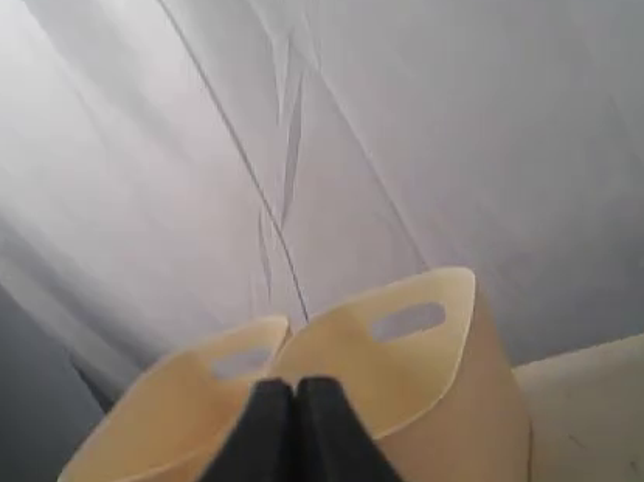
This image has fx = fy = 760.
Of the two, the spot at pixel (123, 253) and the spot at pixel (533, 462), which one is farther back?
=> The spot at pixel (123, 253).
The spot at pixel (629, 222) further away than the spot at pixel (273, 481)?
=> Yes.
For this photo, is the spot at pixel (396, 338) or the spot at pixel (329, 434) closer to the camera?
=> The spot at pixel (329, 434).
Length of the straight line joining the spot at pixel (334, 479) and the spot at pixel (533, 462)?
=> 0.564 m.
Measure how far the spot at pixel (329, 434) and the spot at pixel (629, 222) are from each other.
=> 0.771 m.
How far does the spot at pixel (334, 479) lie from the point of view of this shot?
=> 0.086 m.
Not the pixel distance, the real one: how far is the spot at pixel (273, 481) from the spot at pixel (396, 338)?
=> 0.640 m.
